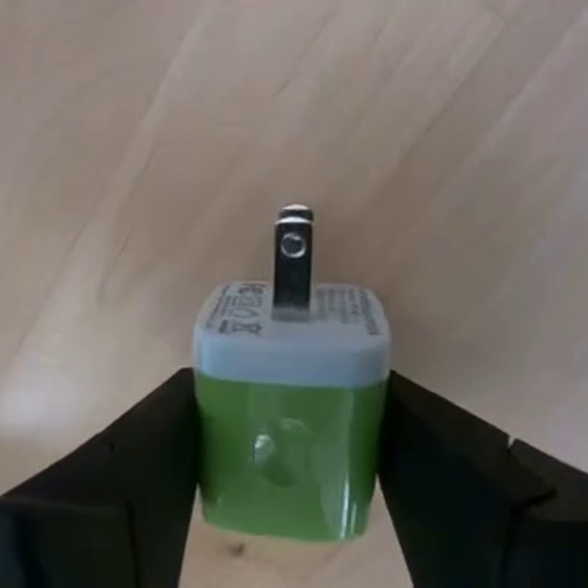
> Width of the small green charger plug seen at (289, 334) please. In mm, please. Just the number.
30
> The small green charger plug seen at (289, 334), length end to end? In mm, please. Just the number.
55
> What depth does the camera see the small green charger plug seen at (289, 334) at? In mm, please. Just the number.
82
